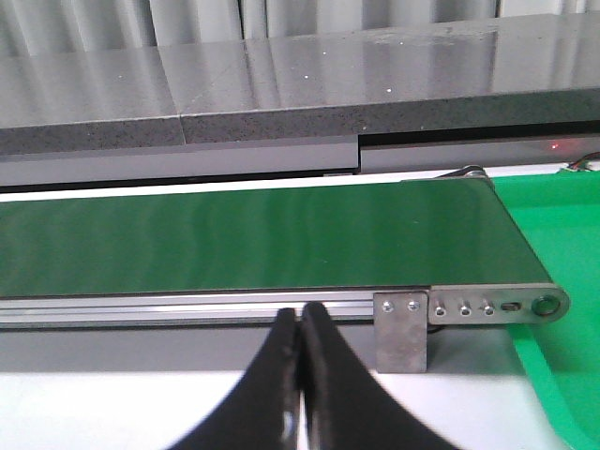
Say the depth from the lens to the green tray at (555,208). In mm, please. It's about 466 mm away.
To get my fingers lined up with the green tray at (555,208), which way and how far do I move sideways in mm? Best guess: 257 mm right.
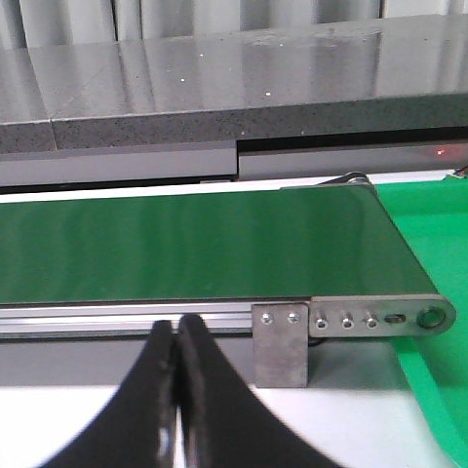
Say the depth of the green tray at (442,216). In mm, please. It's about 465 mm away.
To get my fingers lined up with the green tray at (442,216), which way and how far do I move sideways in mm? Best guess: 257 mm right.
